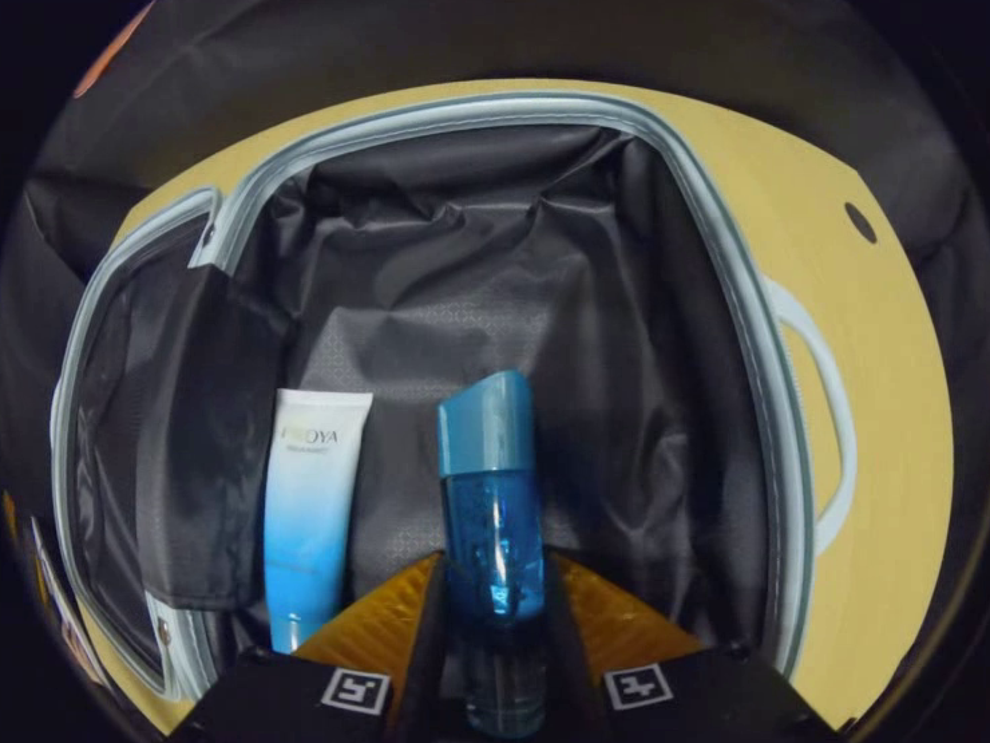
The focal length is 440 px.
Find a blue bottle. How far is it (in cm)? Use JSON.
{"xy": [497, 589], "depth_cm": 12.2}
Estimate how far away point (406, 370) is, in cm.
20.2
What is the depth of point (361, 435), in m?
0.192
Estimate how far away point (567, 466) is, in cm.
18.5
